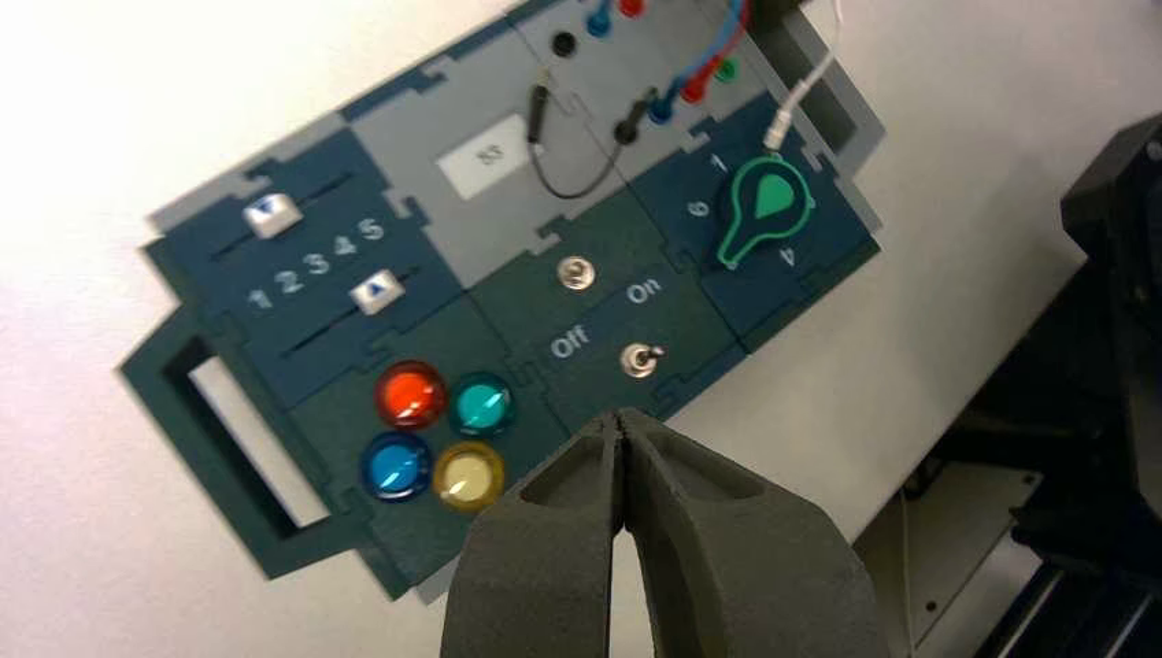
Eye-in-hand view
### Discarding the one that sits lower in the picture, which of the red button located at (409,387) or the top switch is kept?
The top switch

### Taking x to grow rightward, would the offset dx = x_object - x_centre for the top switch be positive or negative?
Negative

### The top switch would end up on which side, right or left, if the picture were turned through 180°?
Right

